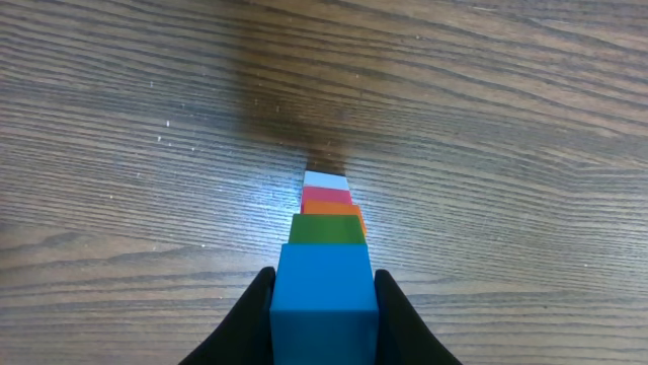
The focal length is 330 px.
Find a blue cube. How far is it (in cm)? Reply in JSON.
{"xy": [325, 305], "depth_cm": 8.3}
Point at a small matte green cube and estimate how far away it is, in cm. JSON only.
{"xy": [316, 228], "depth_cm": 11.7}
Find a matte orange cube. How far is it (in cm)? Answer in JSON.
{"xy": [316, 204], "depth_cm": 14.4}
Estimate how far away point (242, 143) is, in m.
0.199
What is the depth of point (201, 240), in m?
0.217
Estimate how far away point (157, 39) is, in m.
0.182
